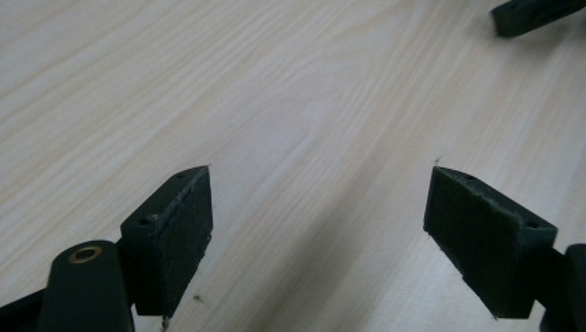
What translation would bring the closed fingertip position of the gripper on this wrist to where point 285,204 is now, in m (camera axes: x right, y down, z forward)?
(-0.013, 0.011, 0.031)

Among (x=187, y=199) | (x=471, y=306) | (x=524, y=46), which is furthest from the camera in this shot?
(x=524, y=46)

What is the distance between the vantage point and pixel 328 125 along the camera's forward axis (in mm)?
162

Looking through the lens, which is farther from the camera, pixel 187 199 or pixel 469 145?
pixel 469 145

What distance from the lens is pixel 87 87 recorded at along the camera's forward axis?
16.5 centimetres

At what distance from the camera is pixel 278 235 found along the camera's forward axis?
138 millimetres

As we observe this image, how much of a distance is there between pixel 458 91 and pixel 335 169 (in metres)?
0.091

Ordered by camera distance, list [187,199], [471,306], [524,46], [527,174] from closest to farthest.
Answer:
[187,199] → [471,306] → [527,174] → [524,46]

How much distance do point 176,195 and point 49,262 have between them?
9.8 cm

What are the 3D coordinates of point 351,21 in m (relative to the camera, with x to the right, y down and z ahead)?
(0.038, -0.094, 0.194)

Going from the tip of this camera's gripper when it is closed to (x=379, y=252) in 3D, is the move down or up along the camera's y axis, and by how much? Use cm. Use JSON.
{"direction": "down", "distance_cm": 3.2}

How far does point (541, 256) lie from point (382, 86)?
0.421 feet

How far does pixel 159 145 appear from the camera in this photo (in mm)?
153

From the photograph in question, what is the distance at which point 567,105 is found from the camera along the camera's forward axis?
0.175 meters

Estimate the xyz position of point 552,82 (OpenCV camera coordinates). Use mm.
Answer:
(158, -51, 182)

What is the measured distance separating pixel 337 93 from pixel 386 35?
58 millimetres

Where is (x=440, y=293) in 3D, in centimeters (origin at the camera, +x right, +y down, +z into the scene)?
(6.5, 5.6, 13.2)

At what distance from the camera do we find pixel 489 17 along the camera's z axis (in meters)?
0.202

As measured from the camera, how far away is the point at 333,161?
15.4 centimetres

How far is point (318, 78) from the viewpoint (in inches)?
6.87

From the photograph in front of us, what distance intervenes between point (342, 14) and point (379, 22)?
2.5cm

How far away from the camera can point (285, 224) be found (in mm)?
140

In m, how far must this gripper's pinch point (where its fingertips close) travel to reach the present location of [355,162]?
0.048

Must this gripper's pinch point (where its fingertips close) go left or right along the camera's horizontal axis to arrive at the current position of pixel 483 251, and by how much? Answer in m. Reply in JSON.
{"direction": "right", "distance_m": 0.038}

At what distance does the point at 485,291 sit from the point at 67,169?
0.581ft

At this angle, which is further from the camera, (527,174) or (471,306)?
(527,174)

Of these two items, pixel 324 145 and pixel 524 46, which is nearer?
pixel 324 145
